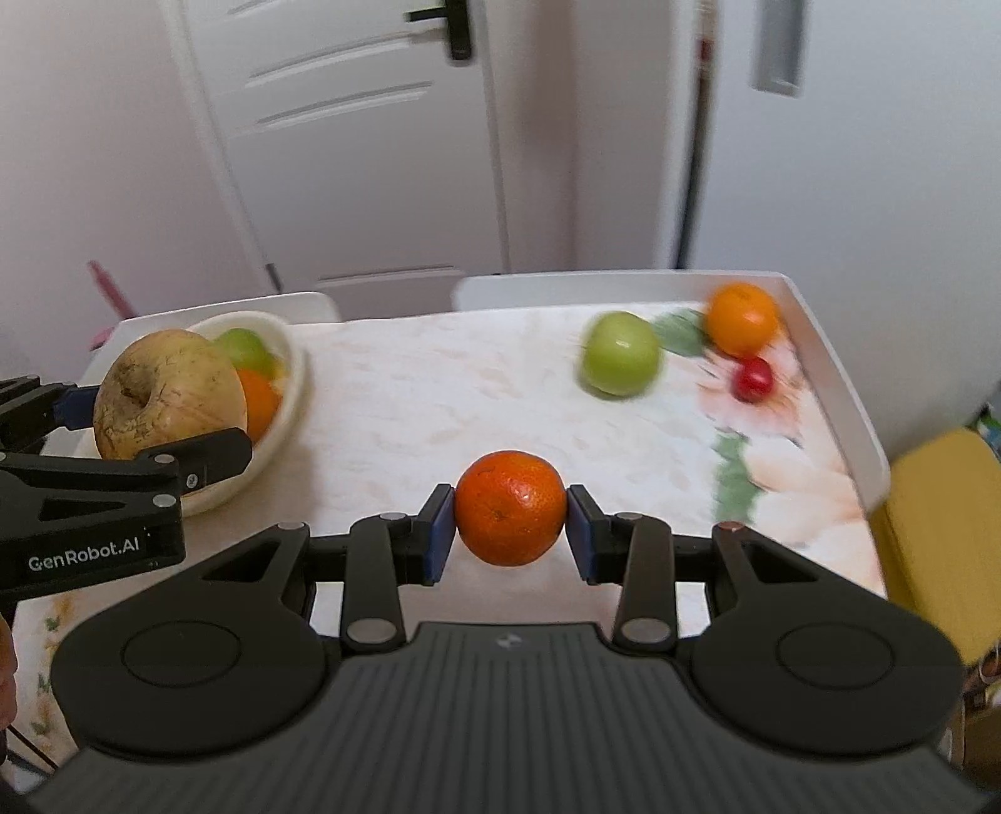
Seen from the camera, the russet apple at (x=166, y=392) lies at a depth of 13.5cm.
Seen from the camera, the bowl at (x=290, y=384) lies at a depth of 28.7cm.
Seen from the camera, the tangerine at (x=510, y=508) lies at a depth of 12.4cm.
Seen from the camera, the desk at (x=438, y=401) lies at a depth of 31.3cm.
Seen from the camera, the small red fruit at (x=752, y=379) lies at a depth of 28.0cm.
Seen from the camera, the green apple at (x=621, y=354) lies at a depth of 27.7cm.
